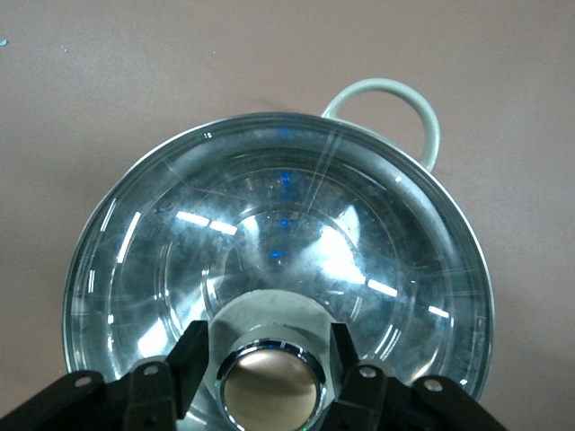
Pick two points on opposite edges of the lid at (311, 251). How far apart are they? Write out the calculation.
Real span ≈ 23.6 cm
Endpoints: (79, 242), (482, 259)
Span in the image = √((482 - 79)² + (259 - 242)²) = 403 px
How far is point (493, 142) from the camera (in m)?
0.317
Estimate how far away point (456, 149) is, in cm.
31.8
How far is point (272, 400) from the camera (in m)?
0.147
